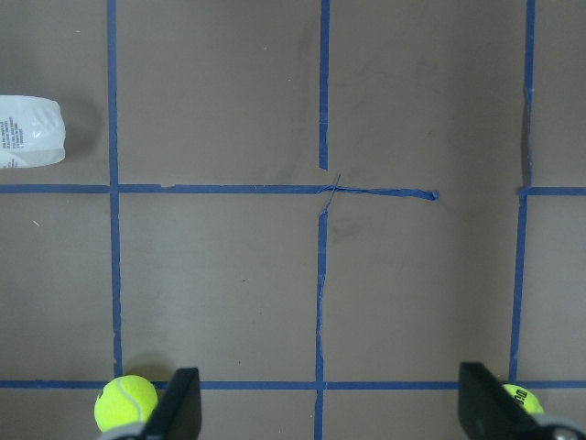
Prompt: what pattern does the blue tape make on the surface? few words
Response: a rough grid

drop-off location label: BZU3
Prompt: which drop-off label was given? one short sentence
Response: The drop-off label is BZU3.

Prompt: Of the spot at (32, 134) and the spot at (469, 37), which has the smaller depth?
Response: The spot at (32, 134) is in front.

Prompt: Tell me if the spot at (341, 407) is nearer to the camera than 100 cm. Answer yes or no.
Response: yes

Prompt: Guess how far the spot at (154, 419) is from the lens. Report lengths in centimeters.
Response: About 11.2 cm.

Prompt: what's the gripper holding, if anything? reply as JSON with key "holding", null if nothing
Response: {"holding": null}

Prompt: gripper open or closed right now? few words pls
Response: open

